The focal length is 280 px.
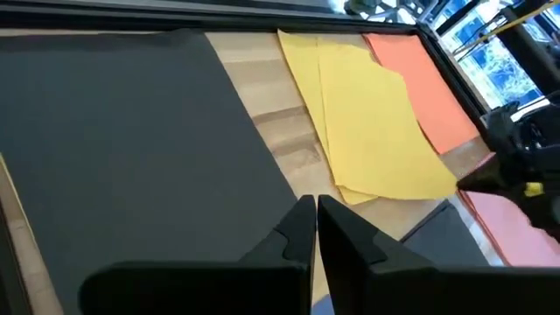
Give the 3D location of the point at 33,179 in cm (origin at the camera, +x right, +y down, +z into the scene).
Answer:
(-20.8, 1.6, 23.4)

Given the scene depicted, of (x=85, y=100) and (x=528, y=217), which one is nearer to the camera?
(x=85, y=100)

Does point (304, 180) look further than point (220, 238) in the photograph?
Yes

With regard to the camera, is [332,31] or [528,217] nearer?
[528,217]

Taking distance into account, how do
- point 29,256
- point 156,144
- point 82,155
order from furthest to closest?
point 156,144
point 82,155
point 29,256

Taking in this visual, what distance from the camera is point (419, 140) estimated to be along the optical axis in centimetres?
56.5

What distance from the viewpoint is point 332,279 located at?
0.266ft

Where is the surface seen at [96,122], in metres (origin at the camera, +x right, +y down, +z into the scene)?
(-0.184, -0.038, 0.279)

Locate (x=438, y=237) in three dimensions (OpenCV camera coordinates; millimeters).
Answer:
(255, 126, 459)

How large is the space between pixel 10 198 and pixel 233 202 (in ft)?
0.607

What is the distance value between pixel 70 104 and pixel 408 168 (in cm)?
49.5

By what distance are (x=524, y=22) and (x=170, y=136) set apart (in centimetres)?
121.0

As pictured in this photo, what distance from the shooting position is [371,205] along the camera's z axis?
16.47 inches

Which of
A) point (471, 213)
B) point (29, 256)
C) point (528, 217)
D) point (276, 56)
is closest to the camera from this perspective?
point (29, 256)

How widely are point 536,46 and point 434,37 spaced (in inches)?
15.13

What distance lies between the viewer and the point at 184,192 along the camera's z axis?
11.43 inches

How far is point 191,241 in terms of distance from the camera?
27.3 centimetres

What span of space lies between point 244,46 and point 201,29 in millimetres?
67

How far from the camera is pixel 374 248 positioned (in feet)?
0.213

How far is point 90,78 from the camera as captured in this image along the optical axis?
29.6cm

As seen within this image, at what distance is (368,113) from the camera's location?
1.706 feet

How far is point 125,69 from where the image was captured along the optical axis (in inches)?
12.61

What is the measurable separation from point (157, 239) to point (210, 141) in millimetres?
124
